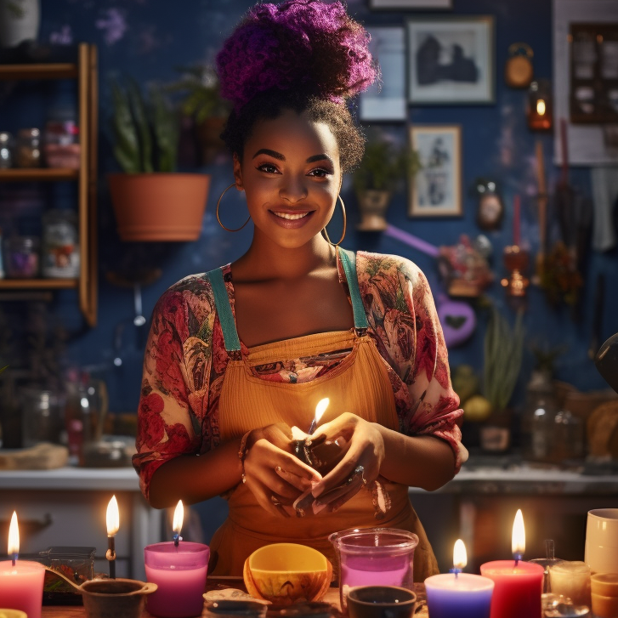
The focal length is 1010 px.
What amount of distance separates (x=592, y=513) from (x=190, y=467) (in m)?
0.78

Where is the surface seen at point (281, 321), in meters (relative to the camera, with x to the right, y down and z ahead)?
(-0.06, 0.03, 2.17)

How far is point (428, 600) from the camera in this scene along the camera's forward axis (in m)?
1.42

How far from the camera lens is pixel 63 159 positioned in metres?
3.90

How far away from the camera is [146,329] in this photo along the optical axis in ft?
13.7

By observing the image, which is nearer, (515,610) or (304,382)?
(515,610)

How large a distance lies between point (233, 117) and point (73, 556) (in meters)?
0.99

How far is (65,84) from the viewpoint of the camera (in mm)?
4175

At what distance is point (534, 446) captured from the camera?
3.79m

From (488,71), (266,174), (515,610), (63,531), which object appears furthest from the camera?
(488,71)

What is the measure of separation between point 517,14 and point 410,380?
98.9 inches

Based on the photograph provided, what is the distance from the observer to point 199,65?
4133mm

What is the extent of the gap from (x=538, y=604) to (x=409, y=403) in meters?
0.75

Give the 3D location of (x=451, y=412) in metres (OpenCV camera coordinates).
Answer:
(0.30, 0.22, 2.12)

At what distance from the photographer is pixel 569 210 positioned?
4.15 m

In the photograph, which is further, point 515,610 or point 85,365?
point 85,365

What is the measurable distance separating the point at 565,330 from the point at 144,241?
178 centimetres

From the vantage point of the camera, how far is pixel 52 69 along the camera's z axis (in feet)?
12.8

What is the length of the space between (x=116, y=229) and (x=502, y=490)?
1.90m

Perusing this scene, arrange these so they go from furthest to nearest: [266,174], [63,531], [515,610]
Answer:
[63,531], [266,174], [515,610]

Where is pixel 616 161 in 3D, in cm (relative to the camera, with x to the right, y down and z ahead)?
(125, -60, 418)

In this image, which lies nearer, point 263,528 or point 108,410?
point 263,528

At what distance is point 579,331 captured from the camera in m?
4.18
